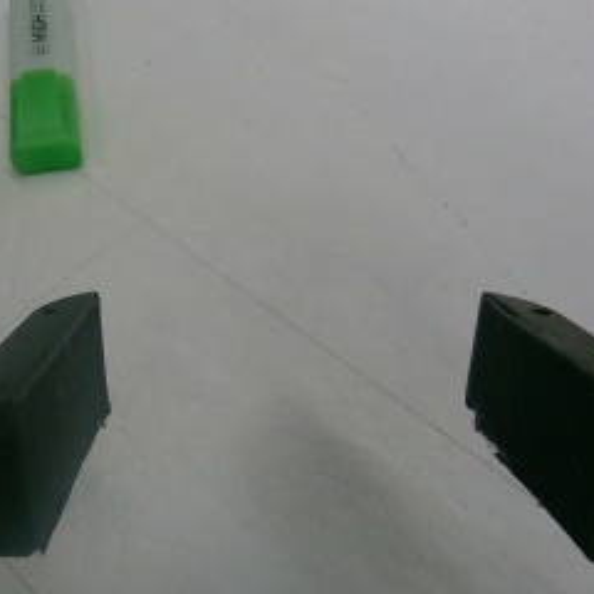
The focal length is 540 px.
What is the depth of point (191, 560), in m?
0.125
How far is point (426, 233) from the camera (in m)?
0.182
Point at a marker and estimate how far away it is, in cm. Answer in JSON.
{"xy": [45, 112], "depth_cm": 18.9}
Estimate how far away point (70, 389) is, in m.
0.083
